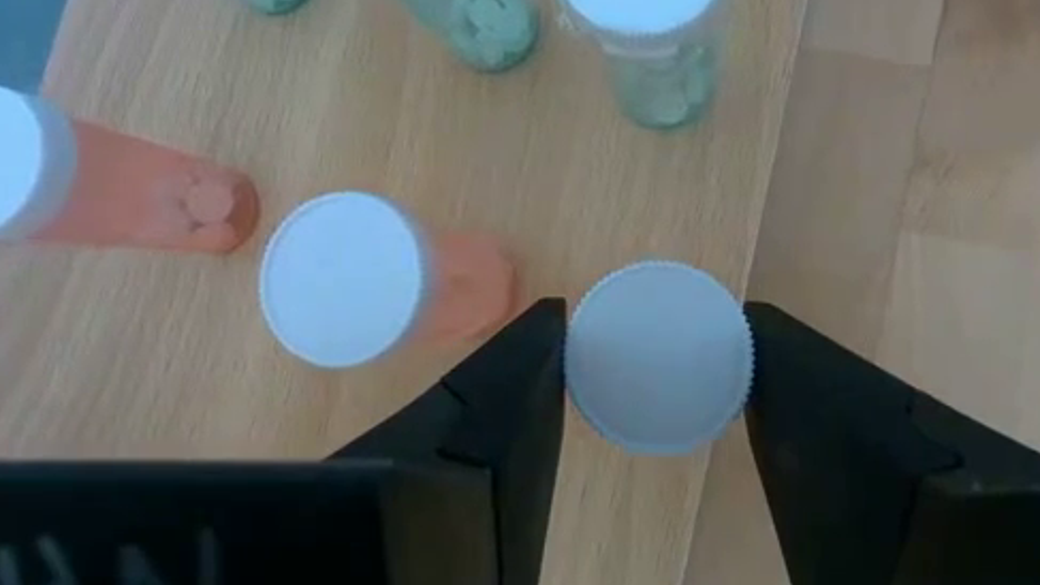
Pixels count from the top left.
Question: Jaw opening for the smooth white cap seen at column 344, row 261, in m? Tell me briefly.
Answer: About 0.026 m across.

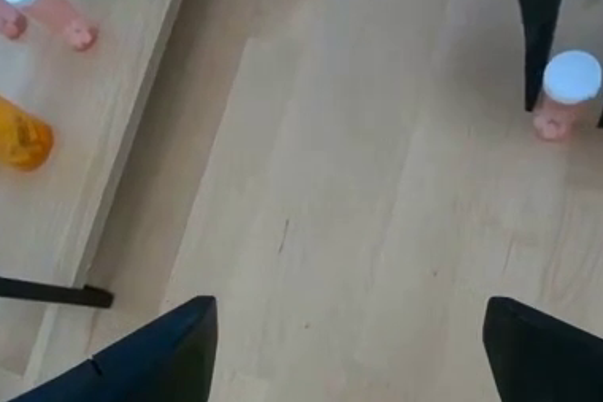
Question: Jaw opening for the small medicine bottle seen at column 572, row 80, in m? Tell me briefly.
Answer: About 0.022 m across.

